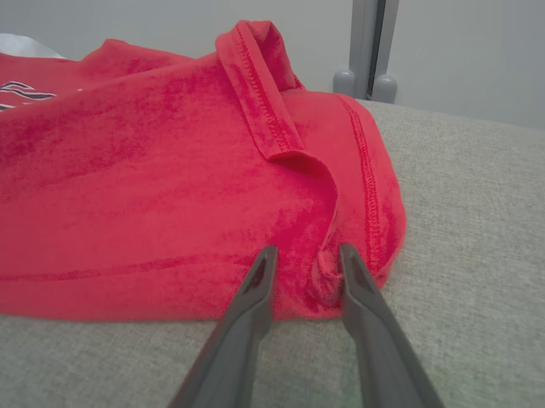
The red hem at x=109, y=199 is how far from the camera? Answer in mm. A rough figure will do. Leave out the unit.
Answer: 148
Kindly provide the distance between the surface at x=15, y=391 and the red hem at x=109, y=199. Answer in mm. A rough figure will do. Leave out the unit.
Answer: 85
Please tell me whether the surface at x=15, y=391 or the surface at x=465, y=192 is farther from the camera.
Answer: surface at x=465, y=192
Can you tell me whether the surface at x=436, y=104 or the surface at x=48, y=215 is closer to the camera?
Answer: surface at x=48, y=215
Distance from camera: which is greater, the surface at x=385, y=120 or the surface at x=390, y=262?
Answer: surface at x=385, y=120
